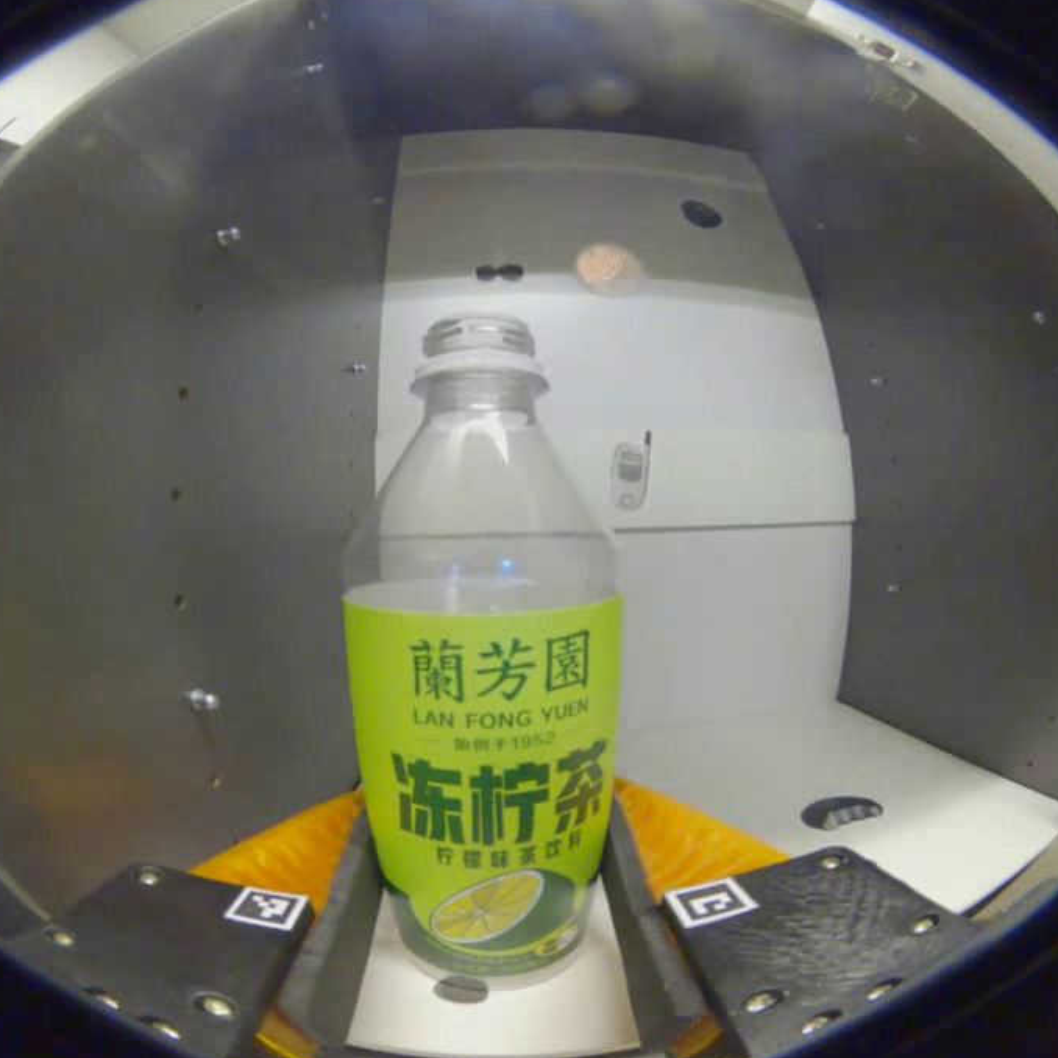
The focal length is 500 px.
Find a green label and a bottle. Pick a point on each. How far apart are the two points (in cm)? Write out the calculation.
Green label: pixel (481, 685), depth ~ 8.2 cm
Bottle: pixel (481, 550), depth ~ 9.0 cm
Offset in the image plane ~ 2.6 cm
Depth offset = 9.0 - 8.2 = 0.8 cm
Total distance = sqrt(offset in the image plane**2 + depth offset**2) = sqrt(2.6**2 + 0.8**2) = 2.7 cm
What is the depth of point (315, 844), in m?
0.094
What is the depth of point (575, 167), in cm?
34.3
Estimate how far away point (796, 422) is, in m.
0.327
